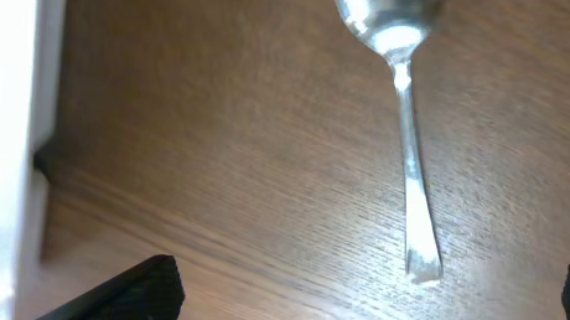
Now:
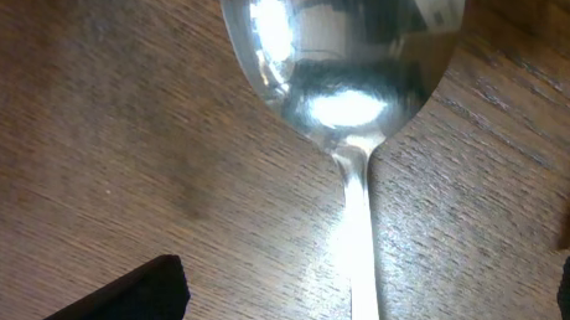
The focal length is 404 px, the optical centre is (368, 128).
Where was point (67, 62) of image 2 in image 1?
[243, 34]
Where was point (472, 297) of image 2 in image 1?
[477, 160]
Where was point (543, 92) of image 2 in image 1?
[497, 22]
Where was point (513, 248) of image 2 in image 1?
[496, 122]
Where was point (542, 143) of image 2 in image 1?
[501, 52]
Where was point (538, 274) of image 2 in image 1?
[514, 139]
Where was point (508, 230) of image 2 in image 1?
[492, 109]
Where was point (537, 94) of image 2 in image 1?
[494, 24]
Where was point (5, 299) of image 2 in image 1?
[189, 196]
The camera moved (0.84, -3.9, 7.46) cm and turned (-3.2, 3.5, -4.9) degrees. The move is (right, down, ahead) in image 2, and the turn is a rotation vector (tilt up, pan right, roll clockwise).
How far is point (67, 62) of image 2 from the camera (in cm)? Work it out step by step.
In image 1: (243, 34)
Lens distortion: small
Without the rotation = (243, 34) rotated by (3.2, -3.5, 4.9) degrees = (223, -4)
Shift in x = 223 - 67 = 156 px
Pixels from centre = 223 - 368 = -145 px
Depth = (focal length * move right - pixels from centre * move ahead) / shift = (404 * 0.84 - (-145) * 7.46) / 156 = (339.36 - (-1081.7)) / 156 = 1421.06 / 156 = 9.1 cm
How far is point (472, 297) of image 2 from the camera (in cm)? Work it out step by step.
In image 1: (477, 160)
Lens distortion: small
Without the rotation = (477, 160) rotated by (3.2, -3.5, 4.9) degrees = (449, 145)
Shift in y = 145 - 297 = -152 px
Pixels from centre = 145 - 128 = 17 px
Depth = (focal length * move down - pixels from centre * move ahead) / shift = (404 * (-3.9) - 17 * 7.46) / (-152) = (-1575.6 - 126.82) / (-152) = -1702.42 / (-152) = 11.2 cm
